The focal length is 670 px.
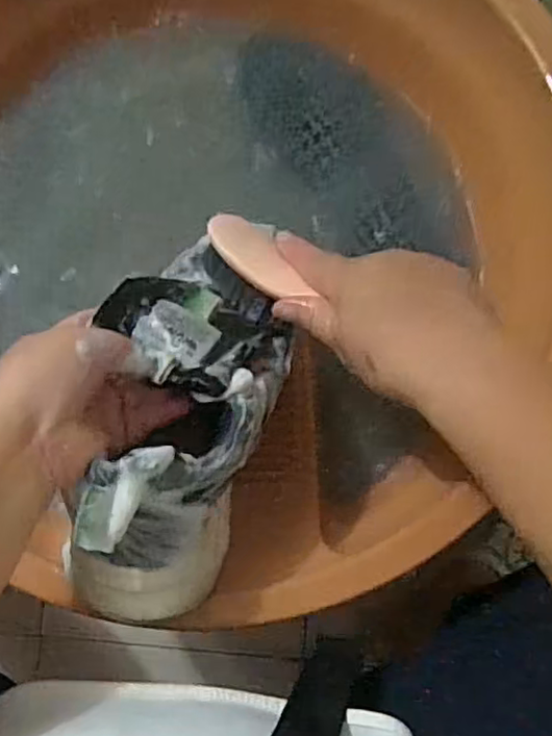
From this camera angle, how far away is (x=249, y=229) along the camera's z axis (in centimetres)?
43.9

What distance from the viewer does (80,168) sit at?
0.542 metres

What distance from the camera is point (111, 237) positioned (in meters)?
0.528

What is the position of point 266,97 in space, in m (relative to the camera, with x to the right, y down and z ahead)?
(-0.014, -0.188, 0.568)

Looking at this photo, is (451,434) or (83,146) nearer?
(451,434)

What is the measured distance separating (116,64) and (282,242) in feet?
0.785

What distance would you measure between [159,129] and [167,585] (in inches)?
14.12

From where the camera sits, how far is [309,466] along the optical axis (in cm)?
45.7

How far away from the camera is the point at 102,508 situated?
0.304 metres

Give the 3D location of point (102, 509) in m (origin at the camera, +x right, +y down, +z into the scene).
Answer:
(-0.082, 0.067, 0.304)

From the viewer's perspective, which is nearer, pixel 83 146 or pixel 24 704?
pixel 24 704

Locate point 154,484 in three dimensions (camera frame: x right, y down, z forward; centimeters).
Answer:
(-5.9, 5.7, 31.4)

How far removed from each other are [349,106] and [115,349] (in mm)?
312

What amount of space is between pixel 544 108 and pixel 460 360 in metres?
0.232

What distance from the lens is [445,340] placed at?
13.70 inches

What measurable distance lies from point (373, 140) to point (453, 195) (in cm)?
7.0

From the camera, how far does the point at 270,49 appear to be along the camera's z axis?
1.903 ft

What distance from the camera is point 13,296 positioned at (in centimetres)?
50.7

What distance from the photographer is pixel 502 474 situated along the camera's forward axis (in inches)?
12.77

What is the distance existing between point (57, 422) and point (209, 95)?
34.6 centimetres
